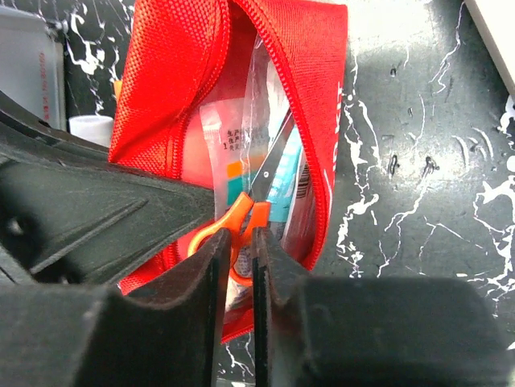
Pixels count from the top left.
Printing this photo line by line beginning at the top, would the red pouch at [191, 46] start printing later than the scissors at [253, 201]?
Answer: no
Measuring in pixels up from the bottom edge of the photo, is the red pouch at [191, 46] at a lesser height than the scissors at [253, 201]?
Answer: no
